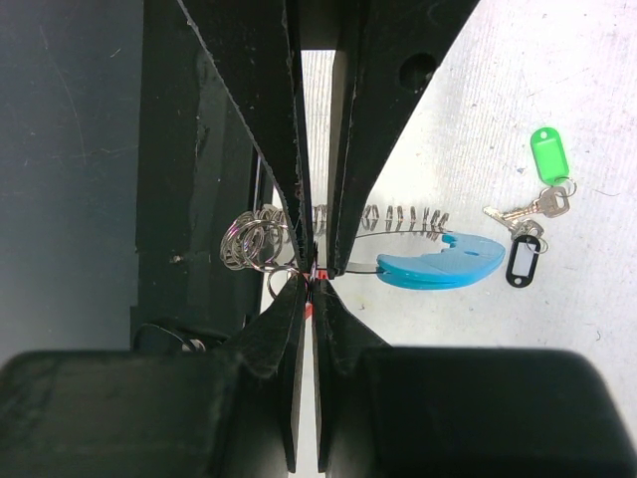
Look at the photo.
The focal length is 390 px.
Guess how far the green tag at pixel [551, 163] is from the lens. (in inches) I'd estimate 12.8 inches.
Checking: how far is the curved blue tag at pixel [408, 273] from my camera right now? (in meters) Looks like 0.145 meters.
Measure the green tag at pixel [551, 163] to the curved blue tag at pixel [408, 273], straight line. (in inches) 10.1 inches
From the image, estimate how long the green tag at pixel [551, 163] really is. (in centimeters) Maybe 4.8 centimeters.
